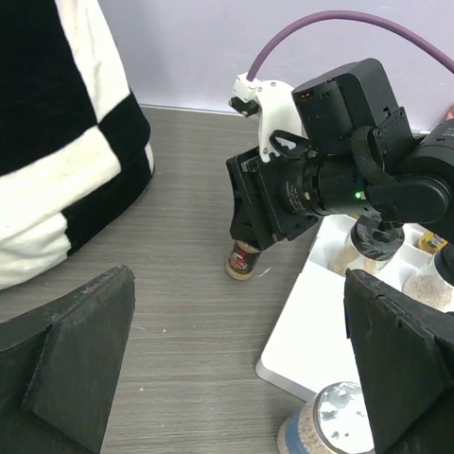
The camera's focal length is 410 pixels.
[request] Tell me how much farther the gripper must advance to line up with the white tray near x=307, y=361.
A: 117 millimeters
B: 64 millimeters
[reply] A
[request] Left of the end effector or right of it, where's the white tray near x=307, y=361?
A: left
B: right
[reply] B
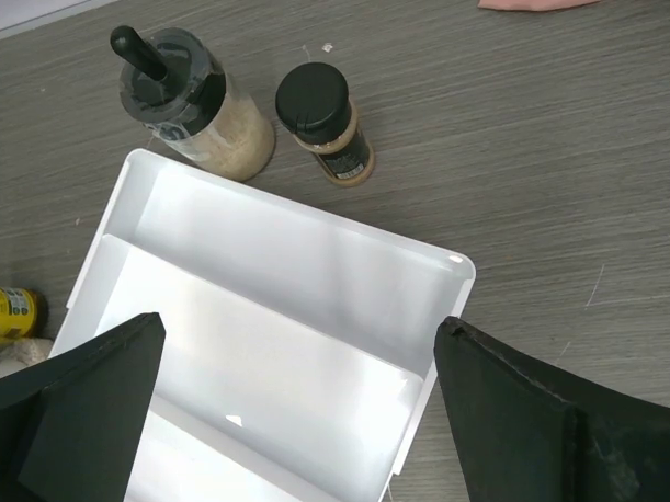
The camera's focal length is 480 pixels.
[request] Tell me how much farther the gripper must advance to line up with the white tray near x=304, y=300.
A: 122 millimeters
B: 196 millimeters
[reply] A
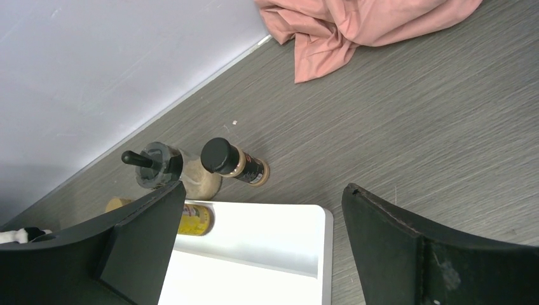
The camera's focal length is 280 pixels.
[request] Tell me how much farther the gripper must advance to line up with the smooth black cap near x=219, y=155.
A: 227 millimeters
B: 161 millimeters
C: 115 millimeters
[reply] C
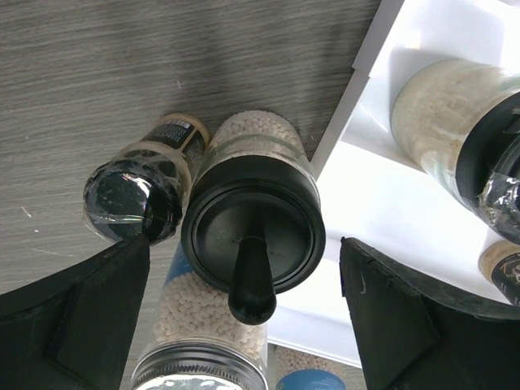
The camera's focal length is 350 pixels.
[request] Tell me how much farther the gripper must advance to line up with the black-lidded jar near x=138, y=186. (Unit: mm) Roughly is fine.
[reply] 12 millimeters
